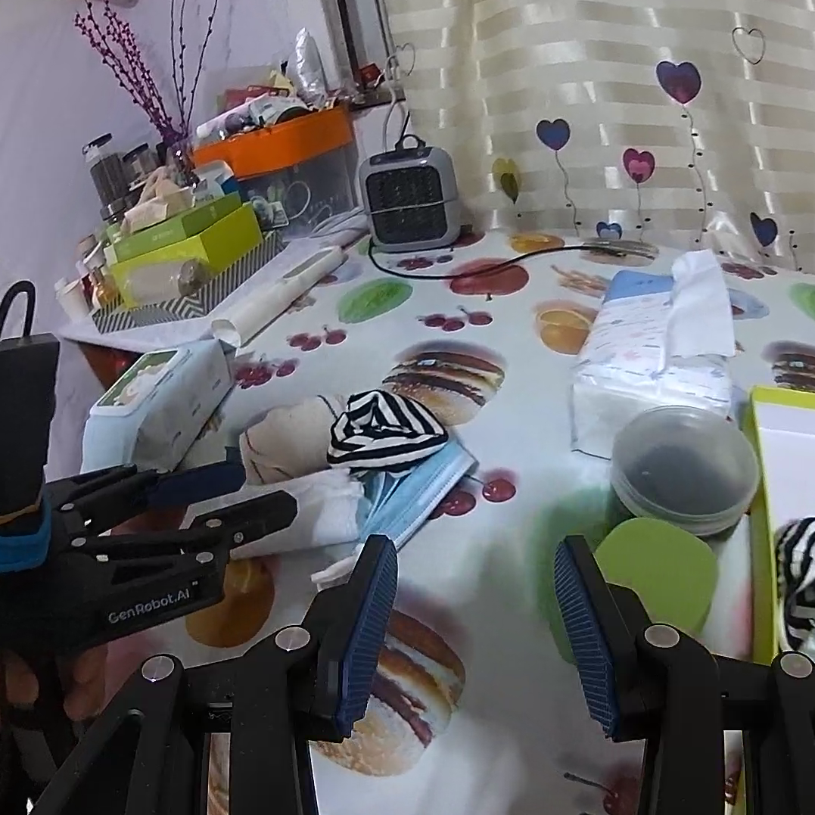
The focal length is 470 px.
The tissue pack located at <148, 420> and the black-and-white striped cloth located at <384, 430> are 19.4 centimeters apart.
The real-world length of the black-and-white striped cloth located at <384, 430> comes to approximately 6.9 centimeters.
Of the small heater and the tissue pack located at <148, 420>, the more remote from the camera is the small heater.
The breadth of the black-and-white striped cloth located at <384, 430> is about 4.4 centimeters.
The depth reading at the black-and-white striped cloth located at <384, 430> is 25.7 centimeters.
